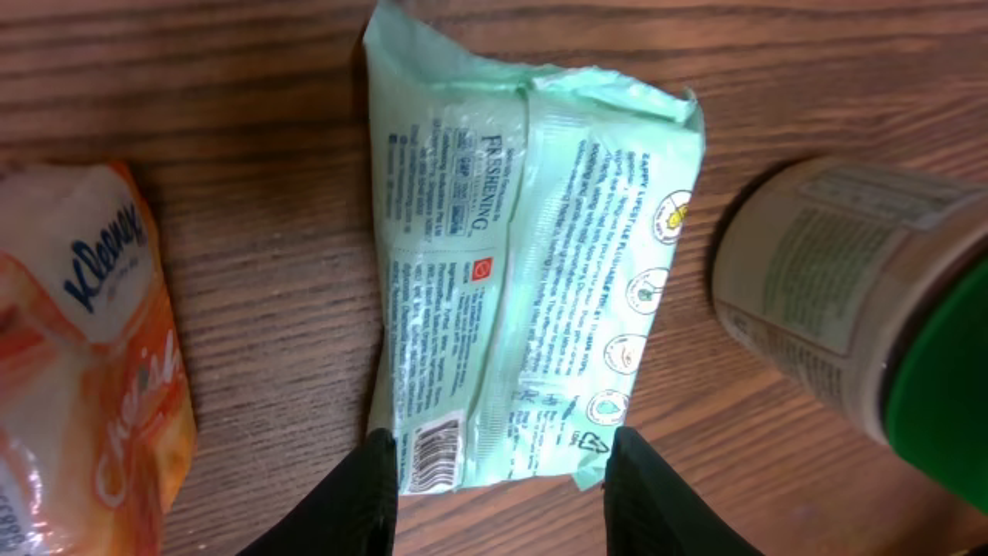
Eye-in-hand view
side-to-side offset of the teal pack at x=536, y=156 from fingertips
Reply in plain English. To line the gripper up with the teal pack, it needs to move 0.009m to the right.
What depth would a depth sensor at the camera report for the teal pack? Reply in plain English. The camera is separated from the teal pack by 0.102m.
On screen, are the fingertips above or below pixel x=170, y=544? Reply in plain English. The fingertips appear above pixel x=170, y=544 in the photo.
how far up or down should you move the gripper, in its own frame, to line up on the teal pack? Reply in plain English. The gripper's vertical error to the teal pack, expressed in its own frame, is 0.050m up.
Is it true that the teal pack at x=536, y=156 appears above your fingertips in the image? Yes.
